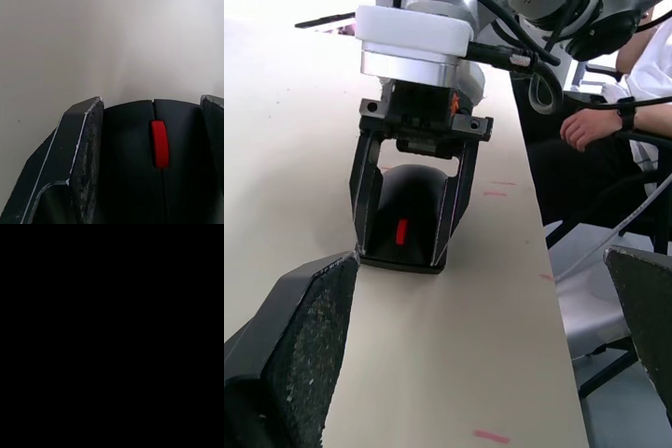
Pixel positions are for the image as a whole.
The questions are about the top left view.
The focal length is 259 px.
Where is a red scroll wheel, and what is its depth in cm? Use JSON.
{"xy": [159, 142], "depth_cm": 8.6}
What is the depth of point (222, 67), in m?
0.116
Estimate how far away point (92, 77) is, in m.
0.115
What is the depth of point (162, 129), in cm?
8.8
